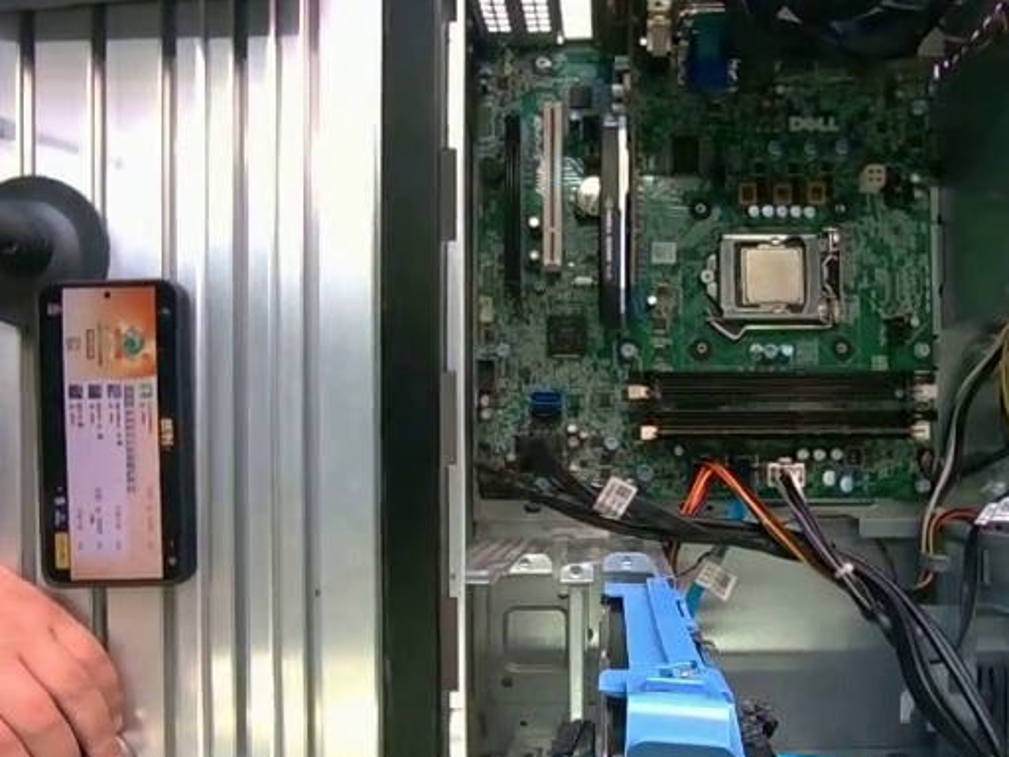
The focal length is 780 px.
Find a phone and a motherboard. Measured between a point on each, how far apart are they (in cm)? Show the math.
Phone: pixel (113, 340), depth: about 41.7 cm
Motherboard: pixel (704, 280), depth: about 41.3 cm
Gap across the image: about 32.0 cm
Depth gap = 41.7 - 41.3 = 0.4 cm
Straight-line distance = sqrt(gap across the image^2 + depth gap^2) = sqrt(32.0^2 + 0.4^2) = 32.0 cm
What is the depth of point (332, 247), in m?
0.432
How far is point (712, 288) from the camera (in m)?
0.414
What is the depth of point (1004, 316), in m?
0.389
